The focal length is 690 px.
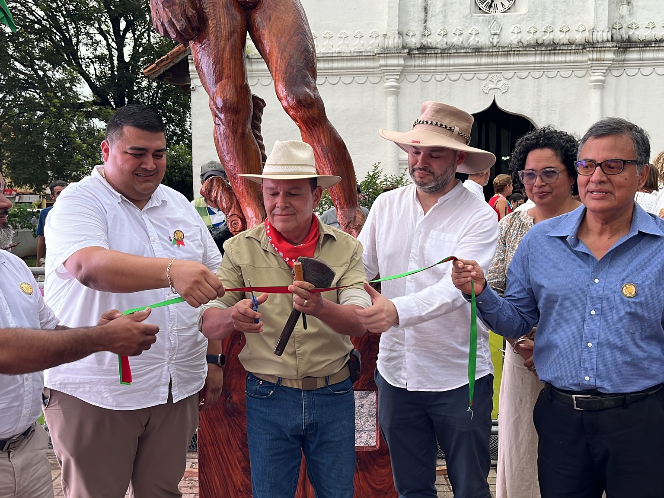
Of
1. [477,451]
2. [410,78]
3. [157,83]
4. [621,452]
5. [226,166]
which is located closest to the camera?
[621,452]

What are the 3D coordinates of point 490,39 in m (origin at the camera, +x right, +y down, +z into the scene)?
(3.56, -4.70, 15.42)

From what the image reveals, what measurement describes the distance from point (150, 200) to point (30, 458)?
3.60ft

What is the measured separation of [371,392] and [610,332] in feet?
4.88

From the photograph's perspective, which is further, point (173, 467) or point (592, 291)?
point (173, 467)

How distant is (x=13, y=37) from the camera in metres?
25.1

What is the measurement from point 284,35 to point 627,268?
7.36 feet

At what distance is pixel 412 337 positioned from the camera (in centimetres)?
291

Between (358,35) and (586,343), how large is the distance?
14274 mm

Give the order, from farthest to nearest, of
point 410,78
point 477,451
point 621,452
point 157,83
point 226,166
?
point 157,83, point 410,78, point 226,166, point 477,451, point 621,452

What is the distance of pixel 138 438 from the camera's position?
9.44 feet

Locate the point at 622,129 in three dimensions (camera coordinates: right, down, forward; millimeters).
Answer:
(1014, -416, 2394)

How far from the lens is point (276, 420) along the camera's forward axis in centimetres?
263

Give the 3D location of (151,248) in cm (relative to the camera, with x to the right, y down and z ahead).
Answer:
(-74, 0, 288)

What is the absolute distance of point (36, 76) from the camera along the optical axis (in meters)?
25.7

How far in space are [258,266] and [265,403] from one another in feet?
1.70

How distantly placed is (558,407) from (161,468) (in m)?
1.63

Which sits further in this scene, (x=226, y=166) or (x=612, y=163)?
(x=226, y=166)

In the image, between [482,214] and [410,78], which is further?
[410,78]

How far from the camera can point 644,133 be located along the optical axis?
2.52 metres

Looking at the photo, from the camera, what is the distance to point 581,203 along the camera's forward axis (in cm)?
327

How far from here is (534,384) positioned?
3.27m

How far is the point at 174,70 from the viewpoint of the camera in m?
7.44
